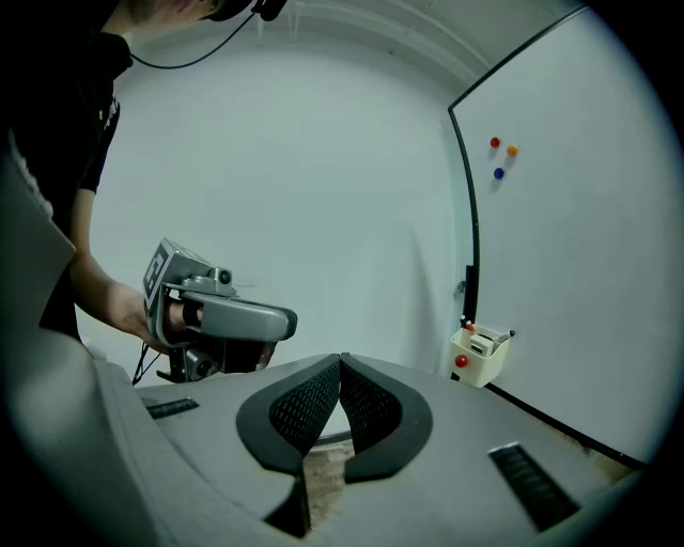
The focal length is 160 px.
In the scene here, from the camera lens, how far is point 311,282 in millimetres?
719

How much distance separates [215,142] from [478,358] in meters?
1.276

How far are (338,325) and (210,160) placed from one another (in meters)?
1.026

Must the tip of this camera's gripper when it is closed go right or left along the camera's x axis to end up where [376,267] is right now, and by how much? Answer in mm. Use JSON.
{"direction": "right", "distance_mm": 181}

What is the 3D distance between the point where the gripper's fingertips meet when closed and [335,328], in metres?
0.686

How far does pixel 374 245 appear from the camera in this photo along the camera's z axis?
0.797 meters

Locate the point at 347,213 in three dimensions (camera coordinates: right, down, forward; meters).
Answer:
(0.027, -0.285, 0.755)

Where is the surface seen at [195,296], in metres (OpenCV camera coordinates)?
(-0.129, 0.021, 0.112)

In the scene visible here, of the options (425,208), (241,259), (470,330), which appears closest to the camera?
(470,330)

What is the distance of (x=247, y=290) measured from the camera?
64.1cm

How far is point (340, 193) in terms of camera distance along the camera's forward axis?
741 millimetres

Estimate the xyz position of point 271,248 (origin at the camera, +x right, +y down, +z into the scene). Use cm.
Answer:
(-30.5, -10.3, 66.6)

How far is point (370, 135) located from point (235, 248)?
95.1cm

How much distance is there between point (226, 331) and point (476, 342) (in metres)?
0.427

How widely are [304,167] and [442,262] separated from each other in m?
0.967

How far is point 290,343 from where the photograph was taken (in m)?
0.699

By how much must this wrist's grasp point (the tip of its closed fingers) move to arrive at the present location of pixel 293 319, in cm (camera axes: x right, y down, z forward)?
(-3.3, -1.4, 2.0)

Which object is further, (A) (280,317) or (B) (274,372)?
(A) (280,317)

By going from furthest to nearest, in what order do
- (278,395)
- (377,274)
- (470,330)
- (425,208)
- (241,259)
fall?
(425,208), (377,274), (241,259), (470,330), (278,395)

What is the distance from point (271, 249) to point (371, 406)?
69.9cm

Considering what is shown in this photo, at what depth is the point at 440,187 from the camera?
922 mm

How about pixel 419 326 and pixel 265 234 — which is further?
pixel 419 326

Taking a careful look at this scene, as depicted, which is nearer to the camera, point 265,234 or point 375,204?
point 265,234

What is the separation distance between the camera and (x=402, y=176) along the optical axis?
83.6cm

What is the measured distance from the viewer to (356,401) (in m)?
0.078

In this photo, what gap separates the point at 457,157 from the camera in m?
0.923

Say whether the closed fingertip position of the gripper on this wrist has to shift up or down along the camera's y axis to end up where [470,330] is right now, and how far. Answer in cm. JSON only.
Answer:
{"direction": "down", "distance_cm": 9.7}
